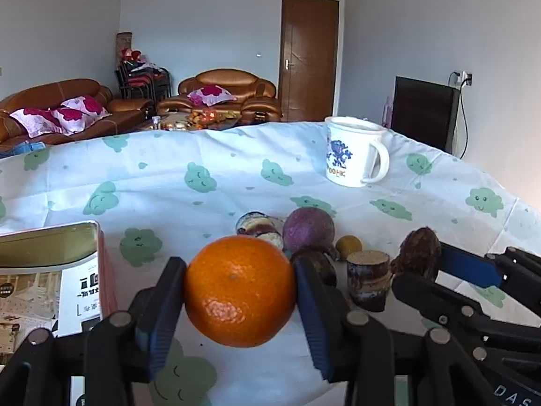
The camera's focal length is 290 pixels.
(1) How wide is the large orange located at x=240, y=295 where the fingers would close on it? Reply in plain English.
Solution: A gripper closing on the large orange located at x=240, y=295 needs an opening of about 4.2 cm.
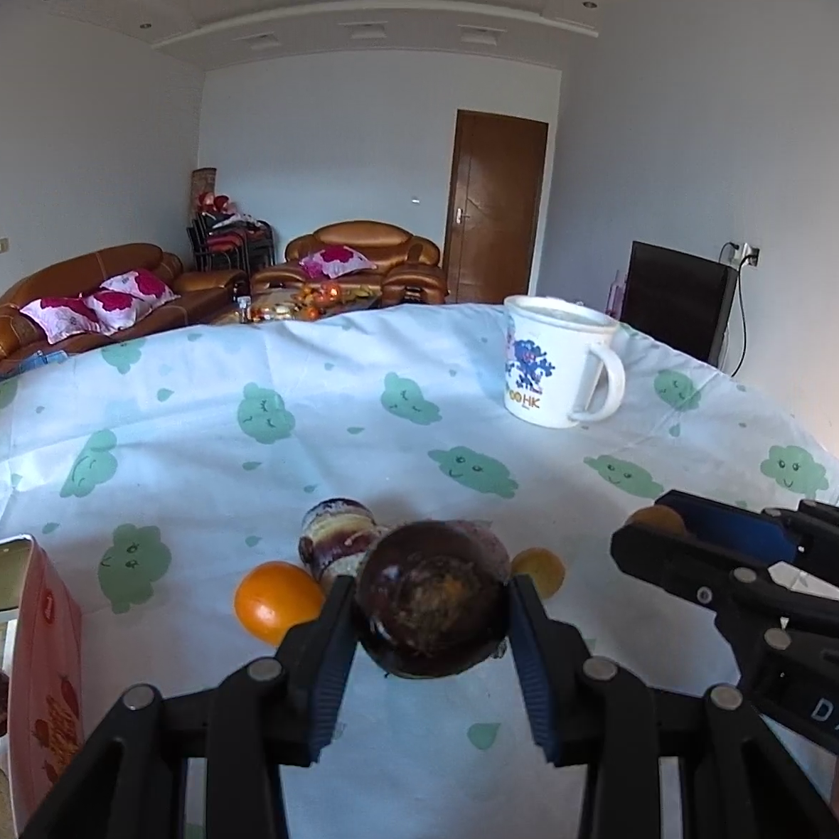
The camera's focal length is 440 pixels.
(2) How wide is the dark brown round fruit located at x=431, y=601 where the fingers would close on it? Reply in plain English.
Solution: A gripper closing on the dark brown round fruit located at x=431, y=601 needs an opening of about 3.9 cm.
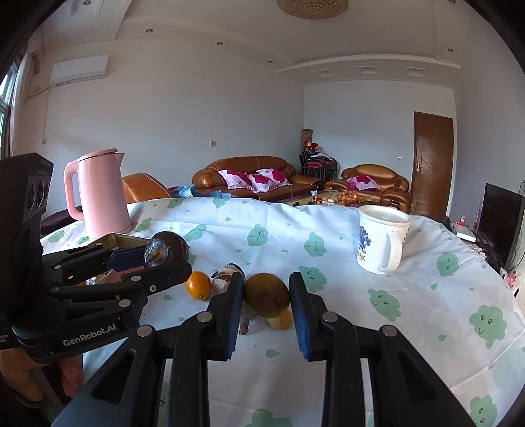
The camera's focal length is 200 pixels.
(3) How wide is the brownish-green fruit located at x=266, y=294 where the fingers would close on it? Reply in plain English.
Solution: A gripper closing on the brownish-green fruit located at x=266, y=294 needs an opening of about 2.5 cm.
